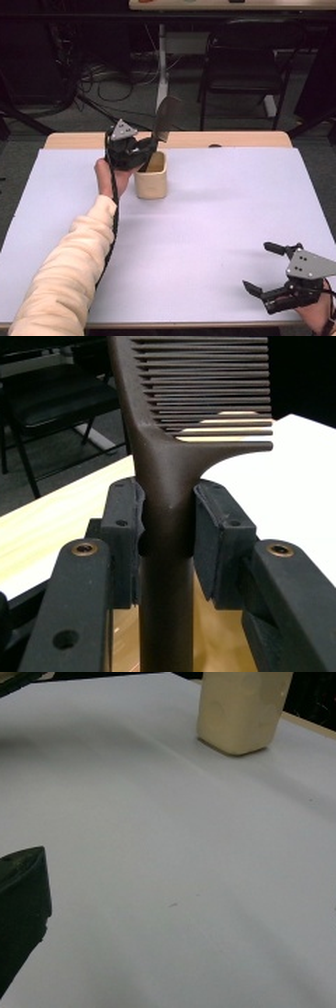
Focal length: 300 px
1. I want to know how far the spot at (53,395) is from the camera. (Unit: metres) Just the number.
1.018
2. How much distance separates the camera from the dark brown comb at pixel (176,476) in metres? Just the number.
0.101
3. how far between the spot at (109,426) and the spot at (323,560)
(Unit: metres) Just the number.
1.589
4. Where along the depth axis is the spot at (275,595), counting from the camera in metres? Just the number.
0.064
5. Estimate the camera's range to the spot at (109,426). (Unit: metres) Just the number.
1.718
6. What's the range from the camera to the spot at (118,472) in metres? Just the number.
0.398
